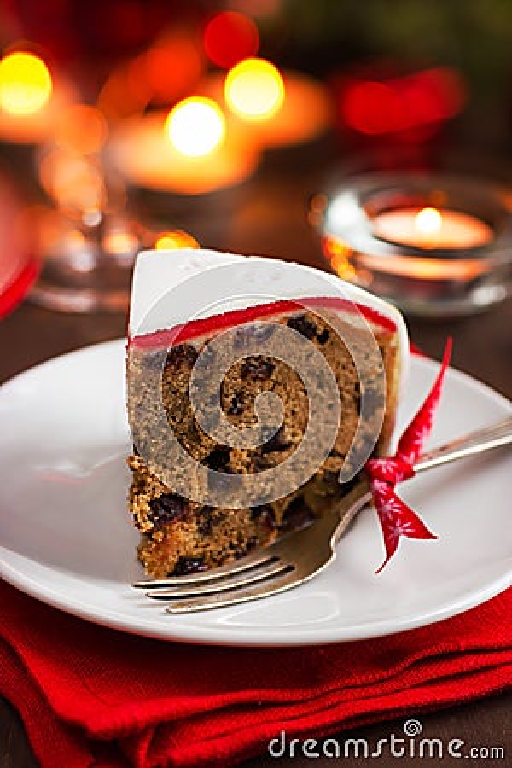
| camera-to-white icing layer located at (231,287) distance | 524 mm |
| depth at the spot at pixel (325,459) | 553 mm |
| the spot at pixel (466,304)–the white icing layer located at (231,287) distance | 194 mm |
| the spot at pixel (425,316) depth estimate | 692 mm |
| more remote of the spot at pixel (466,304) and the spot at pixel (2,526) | the spot at pixel (466,304) |
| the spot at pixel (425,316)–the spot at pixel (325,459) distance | 152 mm |
